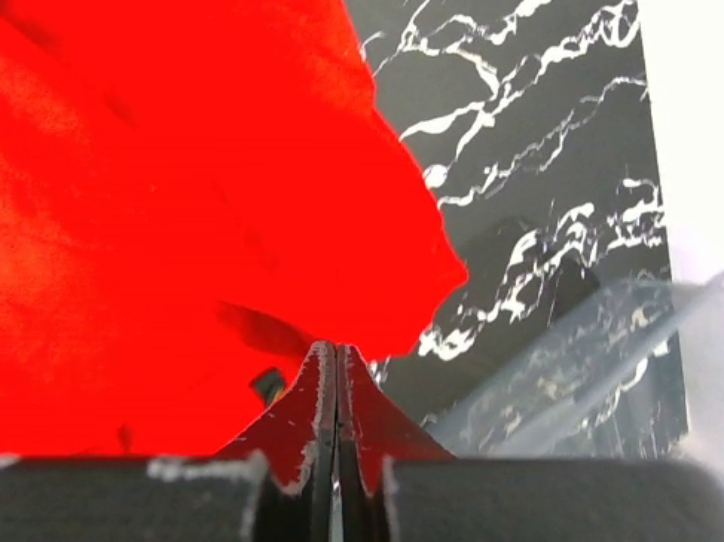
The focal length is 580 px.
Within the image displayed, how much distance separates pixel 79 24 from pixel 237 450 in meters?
0.20

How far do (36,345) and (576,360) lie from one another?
34.4 cm

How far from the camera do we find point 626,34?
1.228ft

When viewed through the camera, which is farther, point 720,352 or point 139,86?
point 720,352

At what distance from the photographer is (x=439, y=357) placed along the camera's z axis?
1.173ft

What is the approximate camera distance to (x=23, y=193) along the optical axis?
22.0cm

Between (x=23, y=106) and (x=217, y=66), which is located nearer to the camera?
(x=23, y=106)

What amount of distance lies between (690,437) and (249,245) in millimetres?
477

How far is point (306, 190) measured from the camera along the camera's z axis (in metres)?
0.28

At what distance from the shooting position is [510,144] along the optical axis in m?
0.35

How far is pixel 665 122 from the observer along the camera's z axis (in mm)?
409

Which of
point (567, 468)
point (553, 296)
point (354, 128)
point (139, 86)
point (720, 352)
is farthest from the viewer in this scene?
point (720, 352)

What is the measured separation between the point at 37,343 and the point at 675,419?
51.6 cm

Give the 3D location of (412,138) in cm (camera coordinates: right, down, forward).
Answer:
(2.6, -7.0, 31.0)

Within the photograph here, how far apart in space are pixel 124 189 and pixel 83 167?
0.02 metres

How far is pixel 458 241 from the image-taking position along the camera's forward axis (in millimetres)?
345

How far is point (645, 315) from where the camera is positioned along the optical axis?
17.31 inches

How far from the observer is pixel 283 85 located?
264mm

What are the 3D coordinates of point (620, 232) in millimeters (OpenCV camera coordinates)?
(184, -27, 419)

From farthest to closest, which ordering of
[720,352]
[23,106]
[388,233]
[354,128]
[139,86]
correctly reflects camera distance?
1. [720,352]
2. [388,233]
3. [354,128]
4. [139,86]
5. [23,106]

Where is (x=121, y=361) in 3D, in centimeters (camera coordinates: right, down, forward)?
(-10.4, 3.9, 24.7)

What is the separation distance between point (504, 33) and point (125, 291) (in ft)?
0.79

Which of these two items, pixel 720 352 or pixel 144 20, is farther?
pixel 720 352
